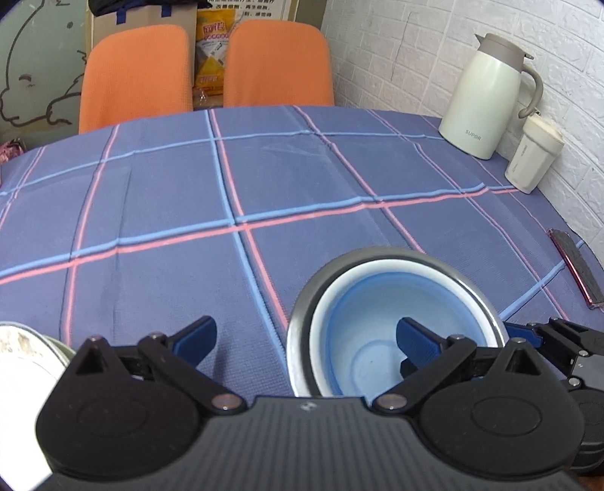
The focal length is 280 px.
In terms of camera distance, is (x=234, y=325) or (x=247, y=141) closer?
(x=234, y=325)

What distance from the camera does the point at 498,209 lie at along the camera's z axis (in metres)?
0.343

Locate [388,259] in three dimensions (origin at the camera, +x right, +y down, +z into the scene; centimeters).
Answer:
(4.8, 0.5, 17.1)

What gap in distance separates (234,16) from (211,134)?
3.357 ft

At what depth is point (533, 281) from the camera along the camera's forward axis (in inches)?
10.07

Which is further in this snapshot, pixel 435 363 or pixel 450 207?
pixel 450 207

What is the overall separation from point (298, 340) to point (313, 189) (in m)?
0.190

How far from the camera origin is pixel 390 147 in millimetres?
396

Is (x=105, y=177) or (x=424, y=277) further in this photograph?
(x=105, y=177)

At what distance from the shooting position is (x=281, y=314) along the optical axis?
0.186m

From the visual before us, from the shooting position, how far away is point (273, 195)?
10.64 inches

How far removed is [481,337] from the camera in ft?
0.470

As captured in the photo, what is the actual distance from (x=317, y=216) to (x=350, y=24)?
1.062 meters

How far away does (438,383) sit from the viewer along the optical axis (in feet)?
0.217

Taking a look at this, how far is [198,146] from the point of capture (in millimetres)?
313

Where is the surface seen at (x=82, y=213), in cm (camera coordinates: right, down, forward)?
(-22.7, -3.7, 20.9)

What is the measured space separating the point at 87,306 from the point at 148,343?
0.411 feet

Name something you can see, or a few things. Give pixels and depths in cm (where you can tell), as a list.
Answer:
- cream thermos jug (487,98): 39.0 cm
- steel bowl (377,254): 17.4 cm
- pale dish (22,351)
- blue checked tablecloth (150,211): 22.7 cm
- white cup (532,155): 36.8 cm
- phone (577,264)
